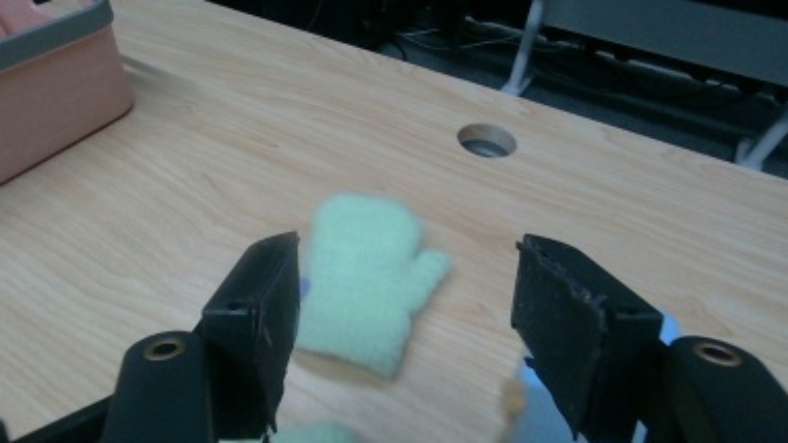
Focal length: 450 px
- I need to know whether the green mitten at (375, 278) is too wide for fingers that open to 10 cm. Is it?
a: Yes
b: No
- b: No
- Would a person carrying the pink bin at (27, 87) over to the green mitten have to move it toward the right or the left side of the photo?
a: left
b: right
- b: right
- To get the green mitten onto the pink bin at (27, 87), is the required image direction down or up?
a: down
b: up
- b: up
